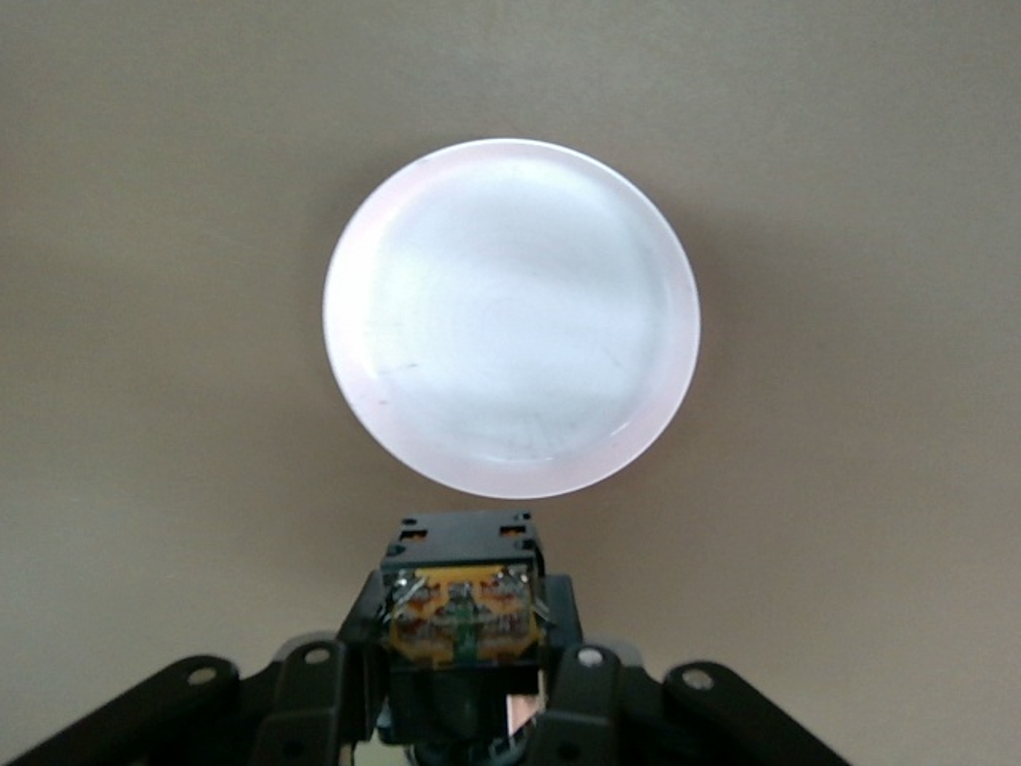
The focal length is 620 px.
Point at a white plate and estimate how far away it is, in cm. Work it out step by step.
Position in the image: (512, 296)
Edge pixels: (324, 318), (699, 318)
Apparent size = 699 - 324 = 375 px
True size ~ 18.5 cm
Depth = focal length * true size / apparent size = 620 * 18.5 / 375 = 30.6 cm
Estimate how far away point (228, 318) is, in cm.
33.7
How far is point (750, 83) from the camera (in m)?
0.27
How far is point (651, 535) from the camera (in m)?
0.36
